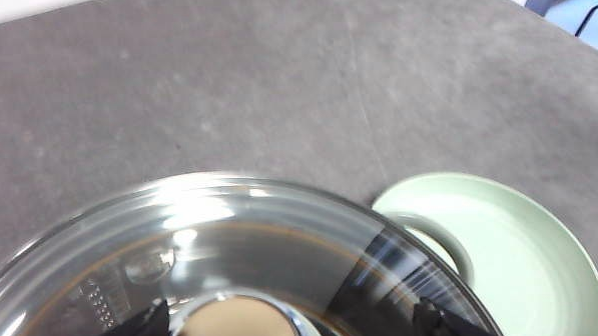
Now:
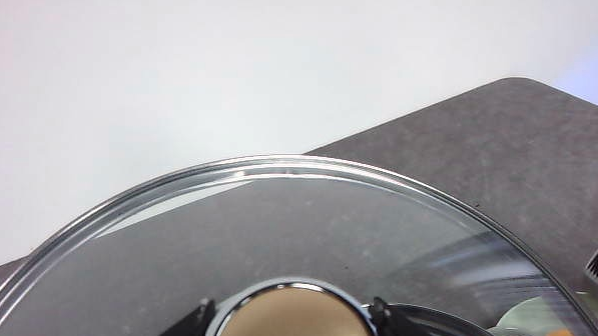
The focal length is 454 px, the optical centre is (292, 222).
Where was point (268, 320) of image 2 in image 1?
moved
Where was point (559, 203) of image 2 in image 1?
[430, 76]
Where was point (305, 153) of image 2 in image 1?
out of view
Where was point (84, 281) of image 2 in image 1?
out of view
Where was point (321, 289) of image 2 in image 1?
moved
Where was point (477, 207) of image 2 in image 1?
[342, 76]
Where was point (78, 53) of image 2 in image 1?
out of view
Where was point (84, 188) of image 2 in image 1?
out of view
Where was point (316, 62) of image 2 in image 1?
out of view
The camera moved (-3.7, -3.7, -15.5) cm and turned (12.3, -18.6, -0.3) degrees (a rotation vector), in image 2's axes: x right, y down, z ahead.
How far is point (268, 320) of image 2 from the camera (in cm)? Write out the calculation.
Match in image 1: it moved, so can't triangulate
Depth by eye ~ 10.5 cm
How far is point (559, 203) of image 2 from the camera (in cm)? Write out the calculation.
Match in image 1: (430, 76)
Lens distortion: small
Without the rotation = (430, 76) rotated by (-12.3, 18.6, 0.3) degrees = (605, 165)
Disparity in x = 605 - 559 = 46 px
Pixels from centre = 605 - 292 = 313 px
Depth = (focal length * move right - pixels from centre * move ahead) / disparity = (454 * (-3.7) - 313 * (-15.5)) / 46 = (-1679.8 - (-4851.5)) / 46 = 3171.7 / 46 = 69.0 cm
